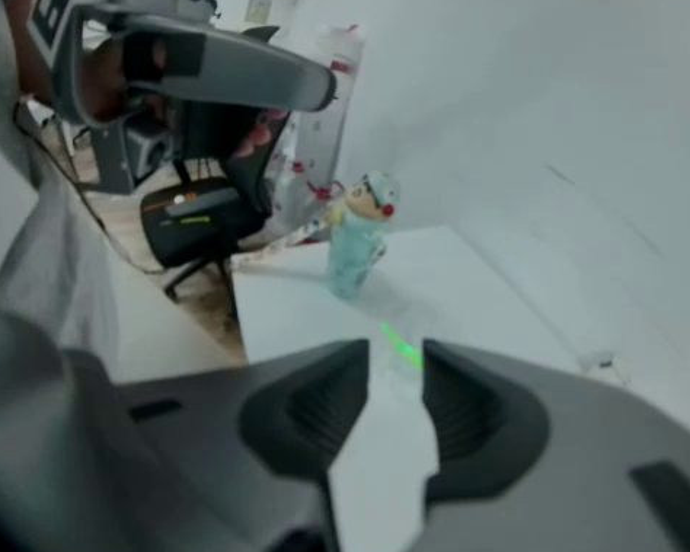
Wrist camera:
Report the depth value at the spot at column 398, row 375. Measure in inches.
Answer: 12.9 inches
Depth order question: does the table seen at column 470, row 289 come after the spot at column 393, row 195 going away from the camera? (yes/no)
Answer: Yes
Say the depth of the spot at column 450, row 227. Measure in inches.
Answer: 24.7 inches
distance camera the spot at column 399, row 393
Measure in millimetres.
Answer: 308 millimetres
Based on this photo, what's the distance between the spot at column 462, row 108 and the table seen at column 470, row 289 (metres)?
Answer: 0.565 metres
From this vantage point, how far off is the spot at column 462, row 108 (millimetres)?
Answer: 492 millimetres
